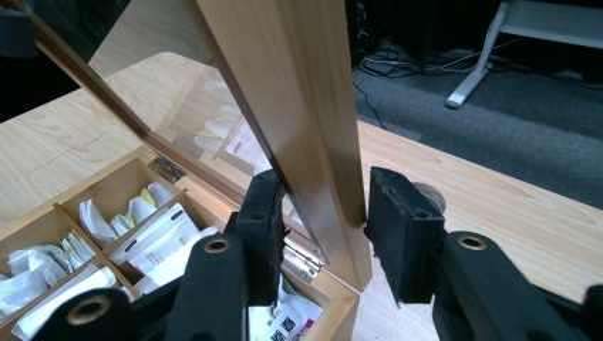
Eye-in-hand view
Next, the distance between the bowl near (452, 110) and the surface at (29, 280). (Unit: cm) not found
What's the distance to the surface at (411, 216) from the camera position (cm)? 7.1
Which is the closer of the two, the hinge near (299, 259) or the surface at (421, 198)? surface at (421, 198)
